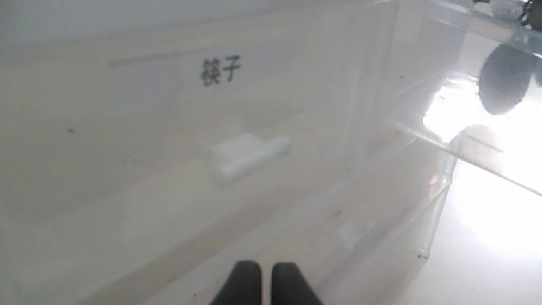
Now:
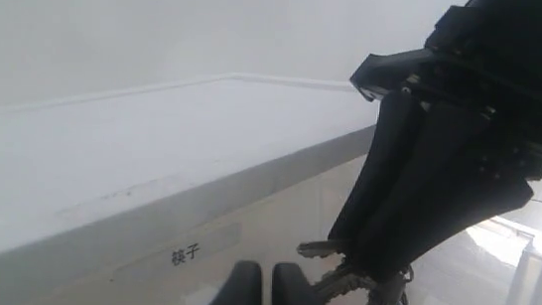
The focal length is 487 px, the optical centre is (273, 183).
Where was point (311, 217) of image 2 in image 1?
[365, 63]
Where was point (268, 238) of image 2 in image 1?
[320, 80]
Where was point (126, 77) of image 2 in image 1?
out of view
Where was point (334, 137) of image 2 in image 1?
out of view
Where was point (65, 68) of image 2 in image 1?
out of view
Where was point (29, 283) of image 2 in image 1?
out of view
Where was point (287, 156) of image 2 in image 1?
out of view
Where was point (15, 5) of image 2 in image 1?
out of view
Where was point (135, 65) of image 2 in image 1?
out of view
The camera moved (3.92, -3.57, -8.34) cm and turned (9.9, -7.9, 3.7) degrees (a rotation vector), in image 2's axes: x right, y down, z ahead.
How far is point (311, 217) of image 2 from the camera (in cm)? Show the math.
In image 1: (365, 63)
Lens distortion: small
Corrected for the turn = (365, 63) rotated by (-9.9, 7.9, -3.7) degrees = (428, 139)
Parallax in x = 428 - 311 = 117 px
Pixels from centre = 428 - 273 = 155 px
Depth = (focal length * move right - pixels from centre * move ahead) / parallax = (487 * 3.92 - 155 * (-8.34)) / 117 = (1909.04 - (-1292.7)) / 117 = 3201.74 / 117 = 27.4 cm
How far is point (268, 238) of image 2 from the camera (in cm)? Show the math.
In image 1: (320, 80)
Lens distortion: small
Corrected for the turn = (320, 80) rotated by (-9.9, 7.9, -3.7) degrees = (383, 159)
Parallax in x = 383 - 268 = 115 px
Pixels from centre = 383 - 273 = 110 px
Depth = (focal length * move right - pixels from centre * move ahead) / parallax = (487 * 3.92 - 110 * (-8.34)) / 115 = (1909.04 - (-917.4)) / 115 = 2826.44 / 115 = 24.6 cm
